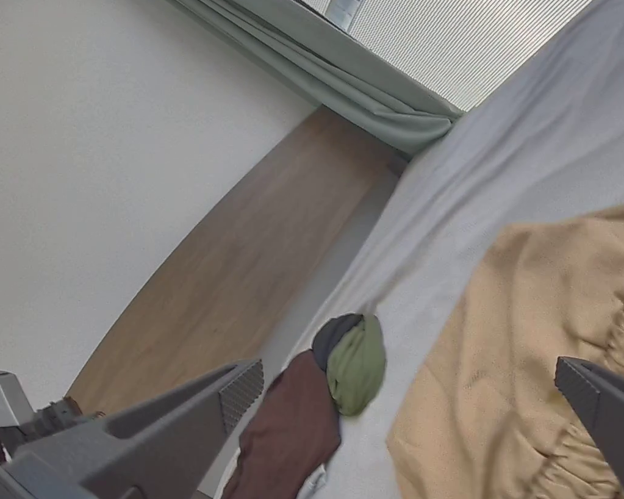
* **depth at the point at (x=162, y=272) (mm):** 997
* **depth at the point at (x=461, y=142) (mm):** 761
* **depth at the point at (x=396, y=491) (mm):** 237
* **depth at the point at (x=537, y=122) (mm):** 387
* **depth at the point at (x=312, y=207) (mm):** 1155
